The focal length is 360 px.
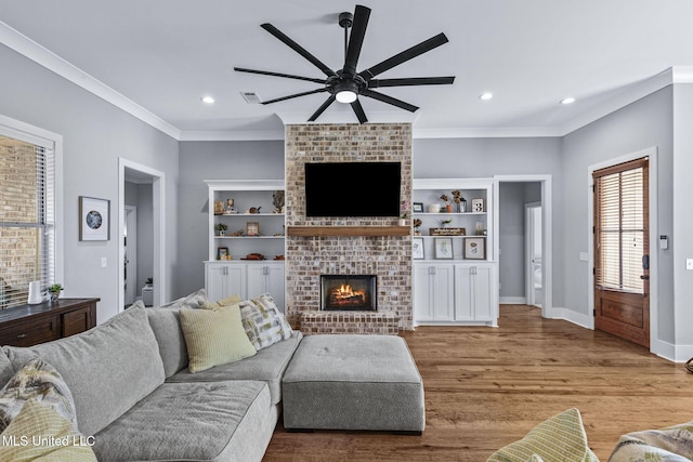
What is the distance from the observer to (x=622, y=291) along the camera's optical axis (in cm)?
427

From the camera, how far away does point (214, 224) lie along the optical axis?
543 centimetres

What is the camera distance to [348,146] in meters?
4.73

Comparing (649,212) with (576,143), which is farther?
(576,143)

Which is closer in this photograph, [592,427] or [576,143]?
[592,427]

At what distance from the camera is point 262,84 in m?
3.77

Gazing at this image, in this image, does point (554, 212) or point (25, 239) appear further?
point (554, 212)

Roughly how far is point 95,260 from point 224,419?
9.79ft

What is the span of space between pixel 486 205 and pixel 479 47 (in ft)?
8.63

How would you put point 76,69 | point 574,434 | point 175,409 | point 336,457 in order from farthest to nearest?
1. point 76,69
2. point 336,457
3. point 175,409
4. point 574,434

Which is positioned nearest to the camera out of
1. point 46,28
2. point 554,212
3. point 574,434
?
point 574,434

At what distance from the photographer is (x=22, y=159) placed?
9.50 feet

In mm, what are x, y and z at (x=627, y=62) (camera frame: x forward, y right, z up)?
(3344, 2634, 1583)

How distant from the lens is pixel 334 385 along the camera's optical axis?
2.21 meters

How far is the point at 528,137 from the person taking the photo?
5.42 meters

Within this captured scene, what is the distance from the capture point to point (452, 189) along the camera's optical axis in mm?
5371

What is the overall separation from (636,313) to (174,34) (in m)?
5.44

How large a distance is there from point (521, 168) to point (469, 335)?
2.68m

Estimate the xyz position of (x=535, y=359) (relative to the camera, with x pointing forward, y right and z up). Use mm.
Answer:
(3646, 1932, -1317)

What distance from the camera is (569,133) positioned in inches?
206

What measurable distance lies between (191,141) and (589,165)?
18.9ft

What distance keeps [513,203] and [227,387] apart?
6.04 m

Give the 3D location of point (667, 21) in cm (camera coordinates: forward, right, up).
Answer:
(266, 240, 157)
